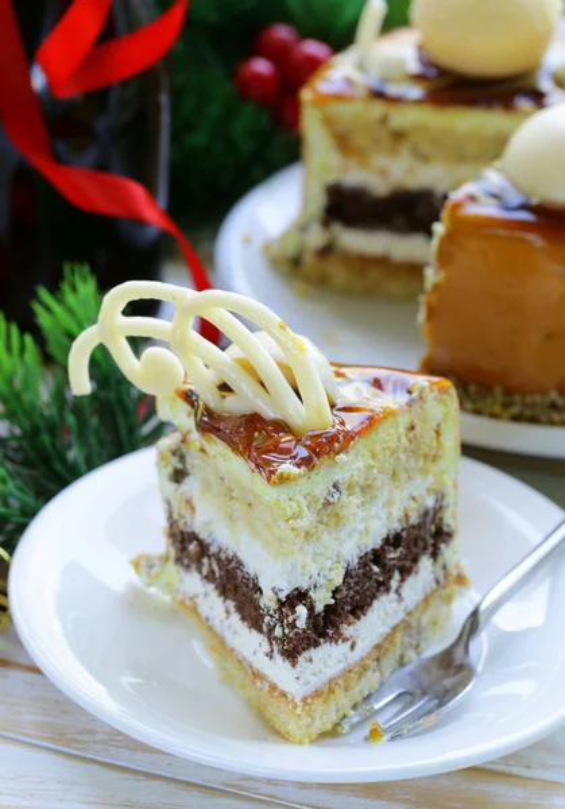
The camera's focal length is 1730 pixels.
How far is it from the caramel glaze topping located at x=313, y=444 over to the slice of cake located at x=297, y=507 in m? Format: JSON -> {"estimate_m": 0.017}
What's the distance from my viewpoint to the caramel glaze topping located at x=313, y=444 in m? Format: JSON -> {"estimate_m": 0.451}
Which one is deeper in the image, the point at x=504, y=295 or the white chocolate swirl located at x=242, y=366? Format: JSON -> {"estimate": "point at x=504, y=295"}
Please tell me the depth of the slice of cake located at x=297, y=507 as seen from the camera. (Unit: m) Format: JSON -> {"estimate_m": 0.448}
